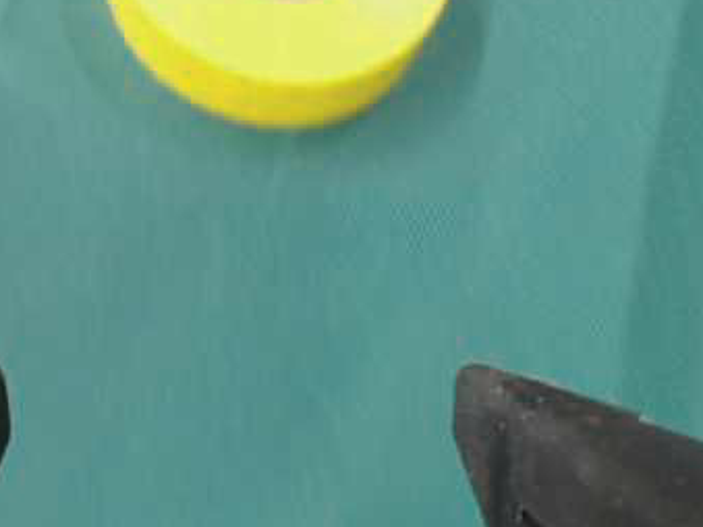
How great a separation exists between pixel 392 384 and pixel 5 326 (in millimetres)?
80

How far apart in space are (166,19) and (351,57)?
39mm

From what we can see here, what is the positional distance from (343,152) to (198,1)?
4.5 cm

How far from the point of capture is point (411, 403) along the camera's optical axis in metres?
0.278

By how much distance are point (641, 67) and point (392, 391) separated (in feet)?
0.341

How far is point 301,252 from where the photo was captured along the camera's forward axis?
28.6cm

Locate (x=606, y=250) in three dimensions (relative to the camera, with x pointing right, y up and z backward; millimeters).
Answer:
(56, 3, -303)

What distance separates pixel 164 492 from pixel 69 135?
0.080 meters

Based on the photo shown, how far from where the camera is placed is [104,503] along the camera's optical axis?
0.836 ft

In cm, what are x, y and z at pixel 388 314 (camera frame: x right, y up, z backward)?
(0.8, -1.1, -28.5)

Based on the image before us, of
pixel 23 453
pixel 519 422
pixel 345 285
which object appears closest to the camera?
pixel 519 422

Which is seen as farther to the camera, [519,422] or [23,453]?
[23,453]

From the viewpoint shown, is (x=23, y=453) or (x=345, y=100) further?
(x=345, y=100)

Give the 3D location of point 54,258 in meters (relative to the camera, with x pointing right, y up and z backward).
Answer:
(-0.061, 0.001, -0.273)

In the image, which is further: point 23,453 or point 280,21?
point 280,21

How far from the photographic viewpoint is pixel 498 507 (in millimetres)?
140

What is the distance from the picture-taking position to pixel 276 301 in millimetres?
280

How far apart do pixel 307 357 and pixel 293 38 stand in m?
0.067

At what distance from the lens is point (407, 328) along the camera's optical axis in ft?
0.933

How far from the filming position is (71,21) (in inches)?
11.64

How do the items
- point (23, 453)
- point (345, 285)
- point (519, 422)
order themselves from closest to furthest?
point (519, 422) < point (23, 453) < point (345, 285)

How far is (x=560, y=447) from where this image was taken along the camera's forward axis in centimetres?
11.9

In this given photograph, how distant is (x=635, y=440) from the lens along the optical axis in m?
0.120
